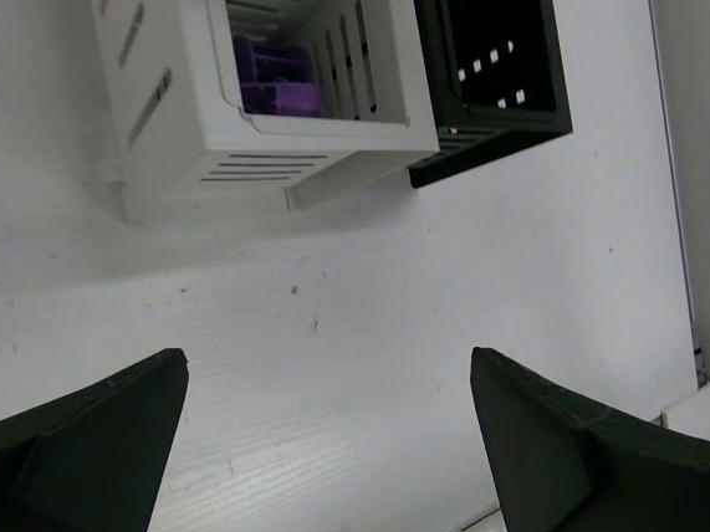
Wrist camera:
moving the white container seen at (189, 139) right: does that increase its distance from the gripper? No
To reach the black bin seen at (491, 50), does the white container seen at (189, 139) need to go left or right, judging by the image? Right
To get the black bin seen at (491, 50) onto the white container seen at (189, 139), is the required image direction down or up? Down
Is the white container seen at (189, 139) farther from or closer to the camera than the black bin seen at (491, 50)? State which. Closer
